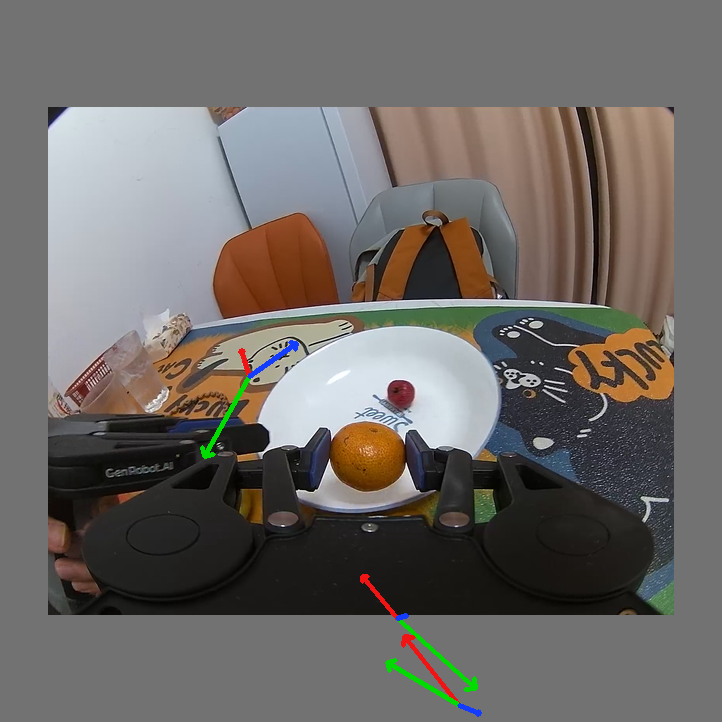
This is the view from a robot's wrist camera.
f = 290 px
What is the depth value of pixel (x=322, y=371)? around 30.2cm
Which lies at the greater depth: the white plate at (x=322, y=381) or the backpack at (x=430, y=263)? the backpack
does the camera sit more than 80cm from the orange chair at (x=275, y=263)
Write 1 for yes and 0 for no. 1
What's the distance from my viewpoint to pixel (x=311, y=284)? around 102.9cm
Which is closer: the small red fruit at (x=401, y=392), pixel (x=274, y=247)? the small red fruit at (x=401, y=392)
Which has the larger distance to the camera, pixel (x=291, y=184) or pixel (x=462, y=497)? pixel (x=291, y=184)
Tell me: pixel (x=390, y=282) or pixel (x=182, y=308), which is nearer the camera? pixel (x=390, y=282)
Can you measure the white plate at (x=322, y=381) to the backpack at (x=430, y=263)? around 45.3cm
